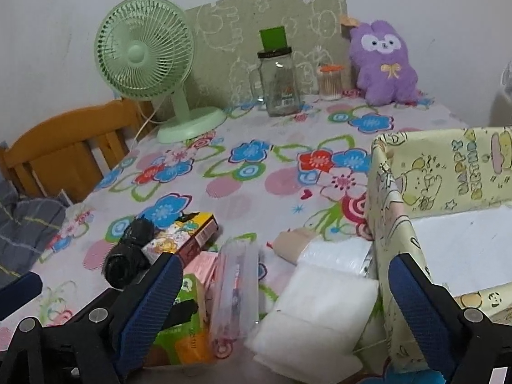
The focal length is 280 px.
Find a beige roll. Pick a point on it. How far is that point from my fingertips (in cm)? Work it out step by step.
Where the fingertips would meet: at (287, 257), depth ~ 12.9 cm
Beige roll: at (294, 246), depth ~ 24.7 cm
Ahead = object depth - fingertip depth = 24.7 - 12.9 = 11.8 cm
Right of the fingertips ~ 0.8 cm
Down from the fingertips ~ 2.3 cm
Straight-line distance = sqrt(ahead**2 + right**2 + down**2) = sqrt(11.8**2 + 0.8**2 + 2.3**2) = 12.0 cm
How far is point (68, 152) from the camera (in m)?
0.767
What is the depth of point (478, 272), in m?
0.184
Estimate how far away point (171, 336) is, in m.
0.166
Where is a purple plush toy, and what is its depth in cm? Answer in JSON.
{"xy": [386, 64], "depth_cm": 52.5}
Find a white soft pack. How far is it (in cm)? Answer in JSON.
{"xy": [320, 324], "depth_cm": 16.9}
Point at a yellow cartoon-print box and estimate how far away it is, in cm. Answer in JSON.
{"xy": [511, 160], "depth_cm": 20.1}
